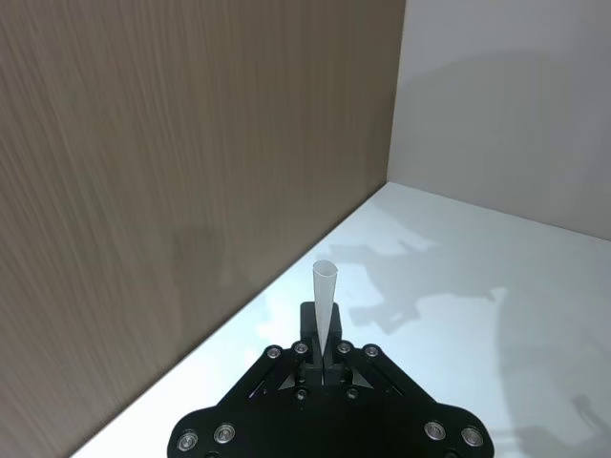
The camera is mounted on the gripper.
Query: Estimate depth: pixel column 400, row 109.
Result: 26.8 inches
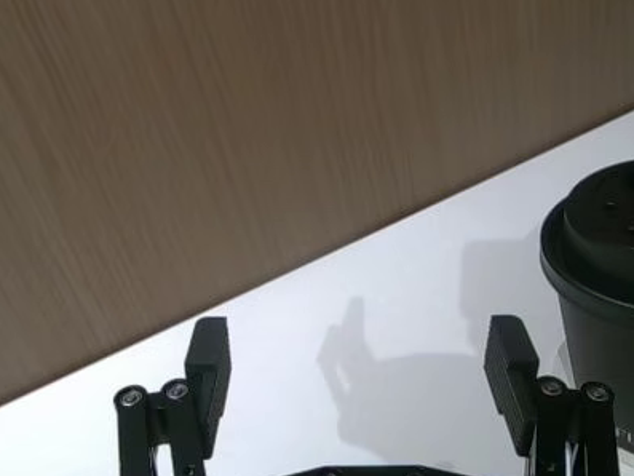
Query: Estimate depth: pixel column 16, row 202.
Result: 13.2 inches
